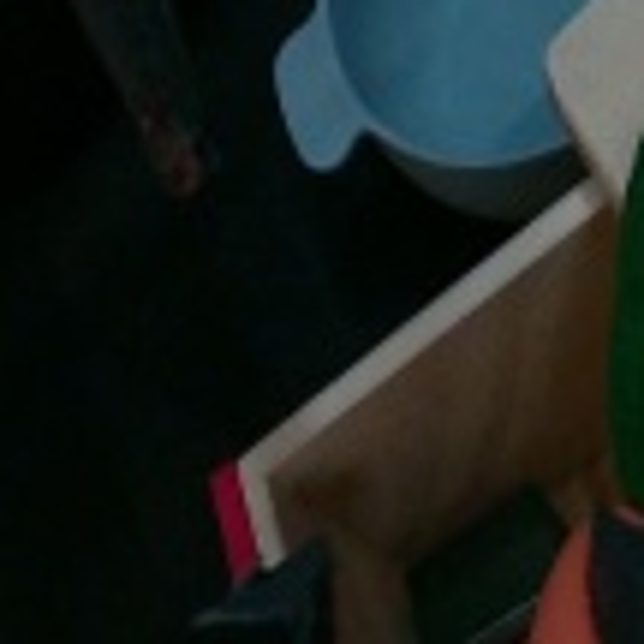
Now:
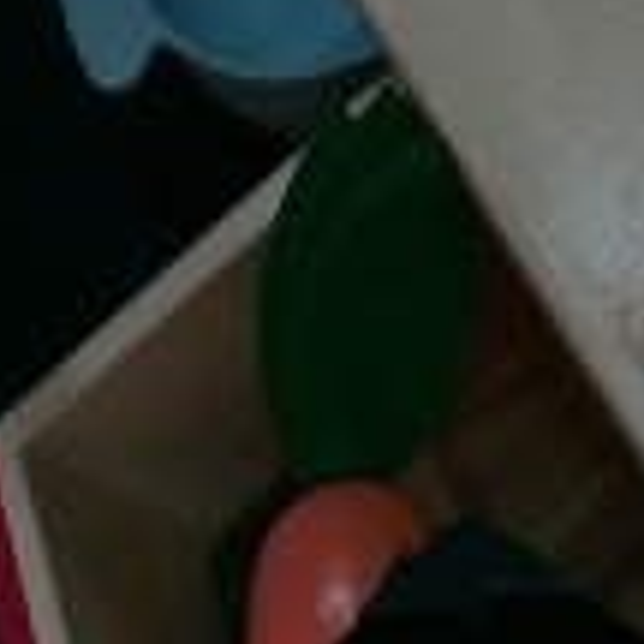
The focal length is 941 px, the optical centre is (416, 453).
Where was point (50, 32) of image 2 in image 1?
[251, 111]
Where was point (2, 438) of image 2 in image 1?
[251, 466]
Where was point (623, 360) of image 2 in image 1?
out of view
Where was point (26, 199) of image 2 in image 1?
[227, 257]
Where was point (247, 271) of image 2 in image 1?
[461, 339]
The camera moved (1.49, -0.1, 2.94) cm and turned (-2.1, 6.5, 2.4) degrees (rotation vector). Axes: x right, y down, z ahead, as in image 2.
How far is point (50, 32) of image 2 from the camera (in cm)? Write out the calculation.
In image 1: (251, 111)
Lens distortion: small, but non-square pixels can throw off triangulation
Estimated depth ~ 30.1 cm
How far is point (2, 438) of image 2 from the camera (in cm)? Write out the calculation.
In image 1: (251, 466)
Lens distortion: small
Without the rotation = (251, 466) rotated by (2.1, -6.5, -2.4) degrees = (138, 441)
Shift in x = 138 - 2 = 136 px
Pixels from centre = 138 - 416 = -278 px
Depth = (focal length * move right - pixels from centre * move ahead) / shift = (941 * 1.49 - (-278) * 2.94) / 136 = (1402.09 - (-817.32)) / 136 = 2219.41 / 136 = 16.3 cm
